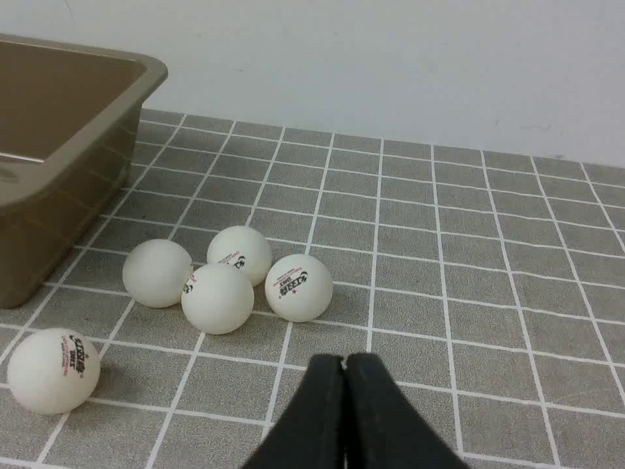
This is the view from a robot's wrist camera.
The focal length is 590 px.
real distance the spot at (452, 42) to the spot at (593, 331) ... 280 mm
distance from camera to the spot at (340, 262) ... 415 mm
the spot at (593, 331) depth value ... 374 mm
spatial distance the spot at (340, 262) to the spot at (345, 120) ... 211 mm
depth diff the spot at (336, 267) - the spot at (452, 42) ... -110 mm
